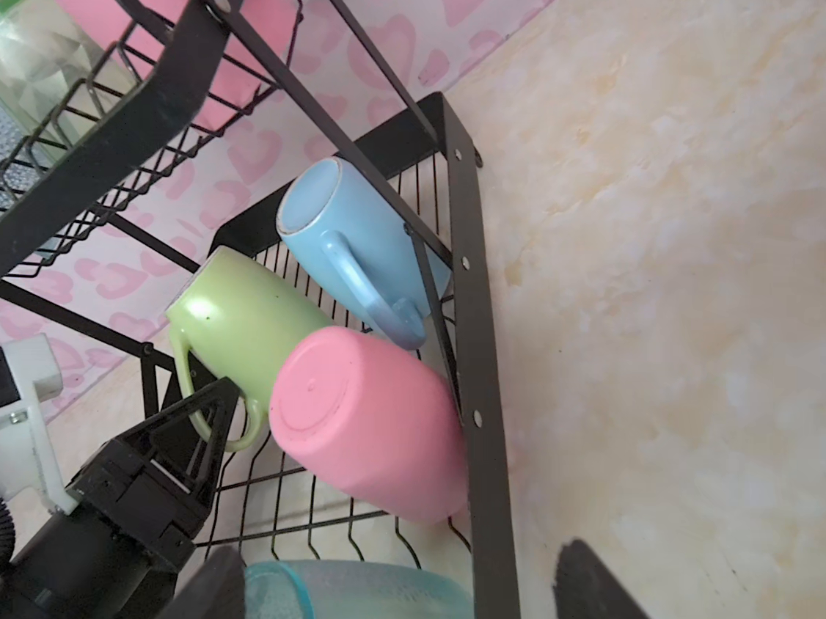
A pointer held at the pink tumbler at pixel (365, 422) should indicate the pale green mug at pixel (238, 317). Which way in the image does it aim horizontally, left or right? left
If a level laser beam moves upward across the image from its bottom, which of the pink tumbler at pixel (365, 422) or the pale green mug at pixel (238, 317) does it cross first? the pink tumbler
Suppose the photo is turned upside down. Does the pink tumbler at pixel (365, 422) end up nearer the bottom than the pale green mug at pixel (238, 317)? no
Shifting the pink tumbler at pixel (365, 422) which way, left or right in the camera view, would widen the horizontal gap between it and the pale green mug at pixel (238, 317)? right
